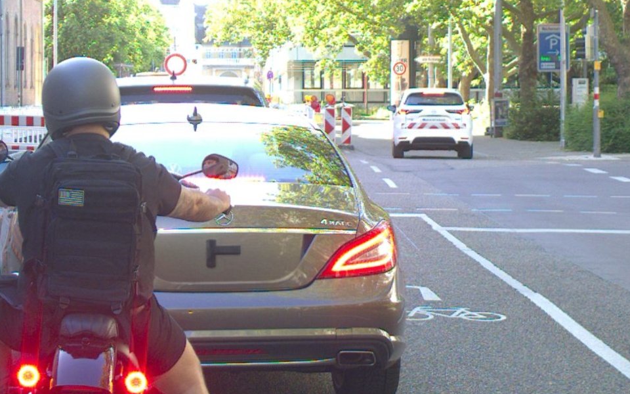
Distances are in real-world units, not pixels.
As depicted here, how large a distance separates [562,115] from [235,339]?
62783mm

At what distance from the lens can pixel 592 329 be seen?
14.6 m

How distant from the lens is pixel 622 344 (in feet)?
45.4

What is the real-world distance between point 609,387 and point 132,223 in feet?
17.1

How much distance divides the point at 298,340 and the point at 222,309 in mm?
380

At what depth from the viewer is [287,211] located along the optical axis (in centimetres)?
973

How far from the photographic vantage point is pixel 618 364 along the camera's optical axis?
1274 cm

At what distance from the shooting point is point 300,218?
31.9 ft

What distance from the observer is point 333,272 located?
31.9 ft

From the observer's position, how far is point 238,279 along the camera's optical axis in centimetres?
972

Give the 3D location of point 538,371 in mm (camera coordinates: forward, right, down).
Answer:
(12320, 1216, 941)

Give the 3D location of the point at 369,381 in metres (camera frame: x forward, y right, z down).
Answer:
(10.53, 0.25, 0.85)

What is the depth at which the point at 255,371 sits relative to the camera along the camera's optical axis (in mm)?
9891

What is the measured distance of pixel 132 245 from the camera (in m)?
7.09

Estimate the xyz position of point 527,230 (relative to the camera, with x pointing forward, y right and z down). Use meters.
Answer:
(24.93, 2.34, 0.36)

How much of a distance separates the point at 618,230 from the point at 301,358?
1584 cm
